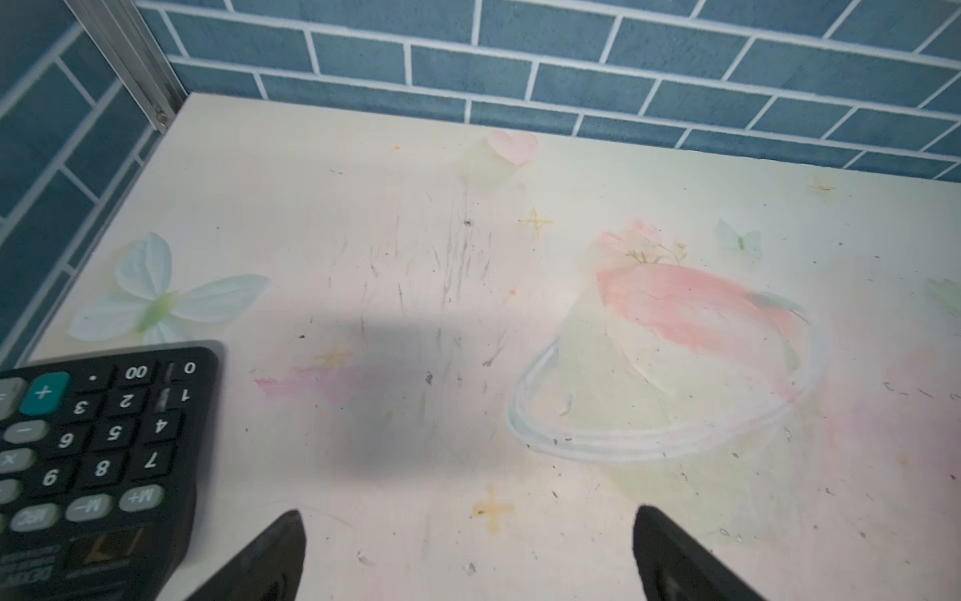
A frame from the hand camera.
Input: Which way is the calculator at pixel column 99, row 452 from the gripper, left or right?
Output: Left
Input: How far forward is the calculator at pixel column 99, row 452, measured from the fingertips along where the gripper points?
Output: Roughly 2.9in
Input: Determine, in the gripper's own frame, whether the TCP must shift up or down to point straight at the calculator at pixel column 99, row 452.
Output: Down
